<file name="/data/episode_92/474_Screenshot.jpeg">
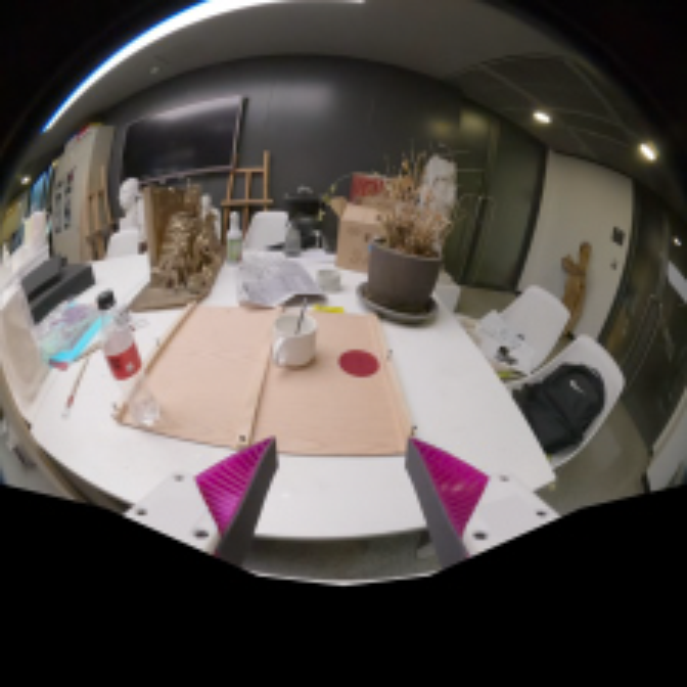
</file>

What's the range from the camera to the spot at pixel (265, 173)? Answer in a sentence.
In camera coordinates, the spot at pixel (265, 173) has a depth of 2.10m.
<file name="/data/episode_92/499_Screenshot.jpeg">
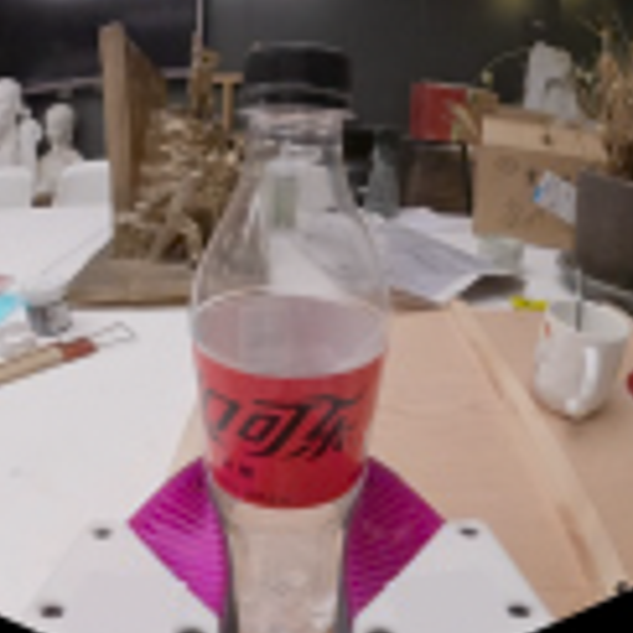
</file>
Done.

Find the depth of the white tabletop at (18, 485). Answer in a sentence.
Measured from the camera, the white tabletop at (18, 485) is 0.26m away.
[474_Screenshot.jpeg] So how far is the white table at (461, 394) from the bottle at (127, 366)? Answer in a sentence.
Going straight from the white table at (461, 394) to the bottle at (127, 366) covers 0.64m.
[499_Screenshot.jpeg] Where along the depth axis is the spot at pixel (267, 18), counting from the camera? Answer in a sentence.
The depth of the spot at pixel (267, 18) is 2.12m.
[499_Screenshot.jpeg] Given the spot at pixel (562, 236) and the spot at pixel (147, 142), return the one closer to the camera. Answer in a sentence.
Measured from the camera, the closer of the spot at pixel (562, 236) and the spot at pixel (147, 142) is the spot at pixel (147, 142).
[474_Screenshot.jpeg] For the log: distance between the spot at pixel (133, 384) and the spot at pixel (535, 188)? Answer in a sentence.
The straight-line distance between the spot at pixel (133, 384) and the spot at pixel (535, 188) is 4.43m.
